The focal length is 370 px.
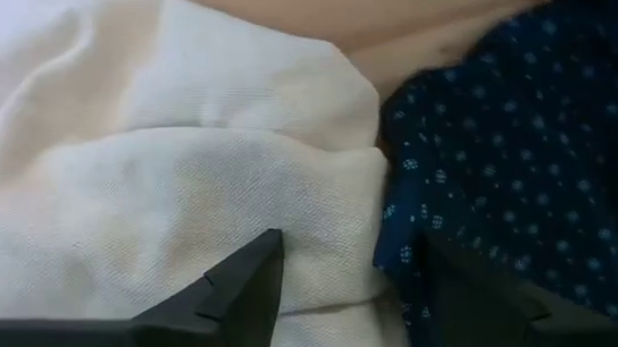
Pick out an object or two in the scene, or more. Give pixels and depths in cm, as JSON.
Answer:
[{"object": "navy sleeve", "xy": [546, 149], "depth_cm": 14.1}, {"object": "cream cloth", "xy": [160, 149], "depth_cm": 11.2}]

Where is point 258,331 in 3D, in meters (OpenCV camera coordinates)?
(-0.011, 0.033, 0.076)

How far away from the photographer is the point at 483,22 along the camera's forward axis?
18.1 centimetres

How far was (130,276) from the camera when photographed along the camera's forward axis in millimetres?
105

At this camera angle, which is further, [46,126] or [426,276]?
[46,126]

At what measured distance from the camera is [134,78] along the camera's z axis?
0.130 metres

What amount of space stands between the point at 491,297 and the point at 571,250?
0.085 m

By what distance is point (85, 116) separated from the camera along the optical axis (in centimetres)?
12.9

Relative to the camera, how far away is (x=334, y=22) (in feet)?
0.591

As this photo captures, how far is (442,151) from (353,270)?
0.186 feet

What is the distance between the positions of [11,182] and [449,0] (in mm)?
199

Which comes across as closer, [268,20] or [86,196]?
[86,196]

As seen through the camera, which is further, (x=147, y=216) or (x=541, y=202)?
(x=541, y=202)

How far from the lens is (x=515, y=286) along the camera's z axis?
6.9 centimetres

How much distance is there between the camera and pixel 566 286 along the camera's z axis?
123mm

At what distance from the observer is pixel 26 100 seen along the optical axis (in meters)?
0.125

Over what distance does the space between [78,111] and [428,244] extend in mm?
123

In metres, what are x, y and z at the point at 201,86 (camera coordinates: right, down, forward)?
(-0.035, -0.028, 0.122)
